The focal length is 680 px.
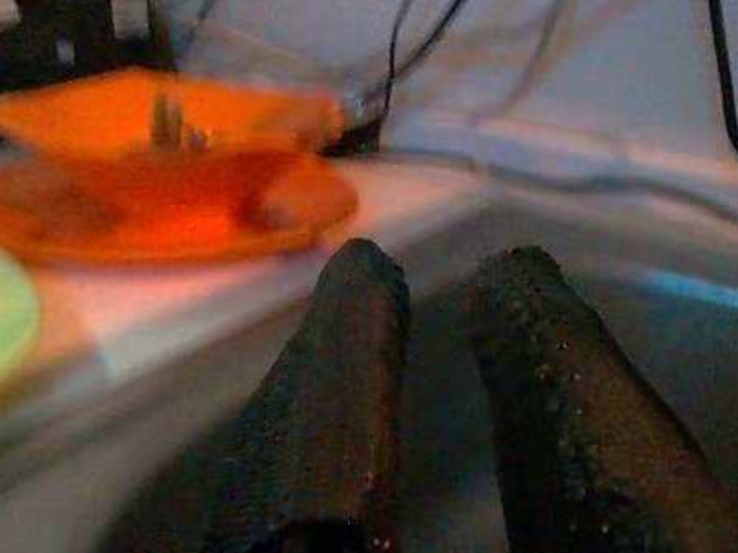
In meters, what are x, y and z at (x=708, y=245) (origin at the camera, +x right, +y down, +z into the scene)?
(0.208, -0.019, 0.396)

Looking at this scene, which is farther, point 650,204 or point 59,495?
point 650,204

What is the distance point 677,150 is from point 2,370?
15.94 inches

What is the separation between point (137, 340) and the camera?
0.28 meters

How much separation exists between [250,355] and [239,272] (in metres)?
0.08

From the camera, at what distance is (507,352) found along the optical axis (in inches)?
3.15

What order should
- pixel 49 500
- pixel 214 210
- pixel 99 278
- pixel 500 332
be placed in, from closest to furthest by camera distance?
1. pixel 500 332
2. pixel 49 500
3. pixel 99 278
4. pixel 214 210

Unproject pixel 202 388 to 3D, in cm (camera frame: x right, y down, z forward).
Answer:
(-6.2, 4.1, 25.4)

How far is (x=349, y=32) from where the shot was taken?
1.792 ft

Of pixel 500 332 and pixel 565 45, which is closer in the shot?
pixel 500 332

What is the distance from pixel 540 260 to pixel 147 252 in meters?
0.28

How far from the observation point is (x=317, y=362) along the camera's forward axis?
2.82 inches

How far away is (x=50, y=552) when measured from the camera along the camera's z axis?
0.594ft

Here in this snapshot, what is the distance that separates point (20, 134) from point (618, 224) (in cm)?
35.2

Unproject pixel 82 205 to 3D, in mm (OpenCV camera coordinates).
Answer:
(-168, -42, 394)

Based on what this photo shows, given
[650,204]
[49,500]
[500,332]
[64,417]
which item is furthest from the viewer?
[650,204]

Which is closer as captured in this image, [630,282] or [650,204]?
[630,282]

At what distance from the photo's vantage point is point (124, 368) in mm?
260

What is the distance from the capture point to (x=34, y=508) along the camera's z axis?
19.3cm

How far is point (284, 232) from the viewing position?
35.5 centimetres

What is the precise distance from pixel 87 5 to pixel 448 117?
1.233 feet

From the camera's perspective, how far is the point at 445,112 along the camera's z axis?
529mm
